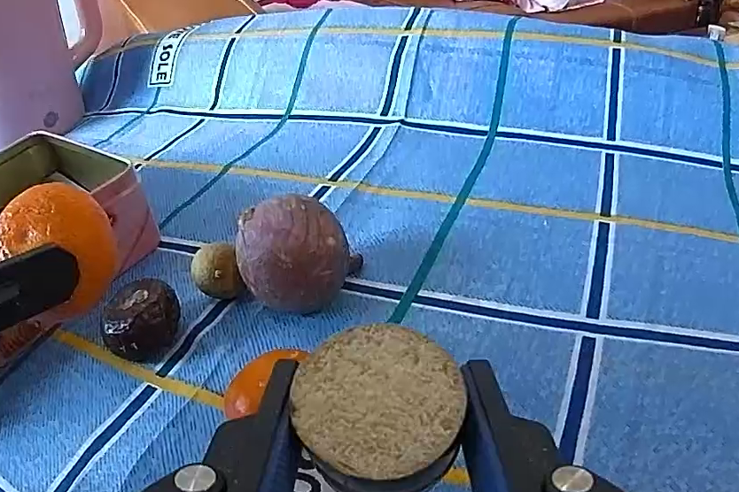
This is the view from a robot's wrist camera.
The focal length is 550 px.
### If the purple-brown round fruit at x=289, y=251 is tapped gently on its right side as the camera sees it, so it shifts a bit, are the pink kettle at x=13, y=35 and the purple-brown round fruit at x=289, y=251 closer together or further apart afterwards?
closer together

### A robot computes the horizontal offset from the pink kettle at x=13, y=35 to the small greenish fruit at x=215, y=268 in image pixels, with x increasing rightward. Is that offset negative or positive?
positive

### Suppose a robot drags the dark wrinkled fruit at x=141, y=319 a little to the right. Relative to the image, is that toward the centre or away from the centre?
toward the centre

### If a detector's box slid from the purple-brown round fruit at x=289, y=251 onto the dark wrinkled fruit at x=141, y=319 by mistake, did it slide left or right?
left

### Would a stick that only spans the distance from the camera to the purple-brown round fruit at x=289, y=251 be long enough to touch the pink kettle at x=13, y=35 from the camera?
no

